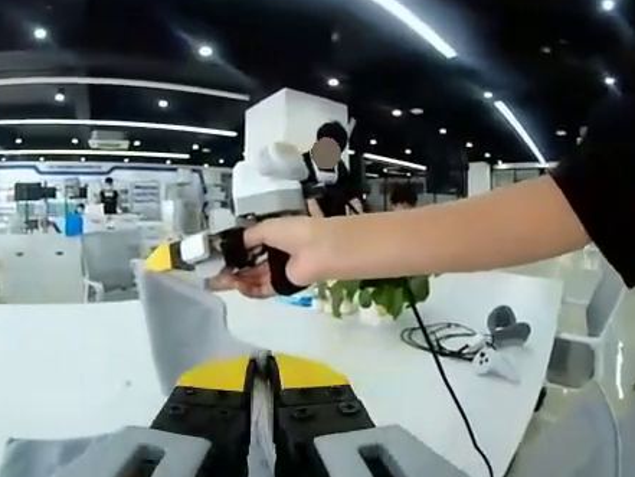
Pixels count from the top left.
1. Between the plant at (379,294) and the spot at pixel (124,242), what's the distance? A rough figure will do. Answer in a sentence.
Between the plant at (379,294) and the spot at pixel (124,242), the distance is 89 inches.
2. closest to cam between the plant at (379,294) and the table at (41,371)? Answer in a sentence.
In this photo, of the plant at (379,294) and the table at (41,371), the one closer to the camera is the table.
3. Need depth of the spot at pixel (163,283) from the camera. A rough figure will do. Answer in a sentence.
The camera is separated from the spot at pixel (163,283) by 11 inches.
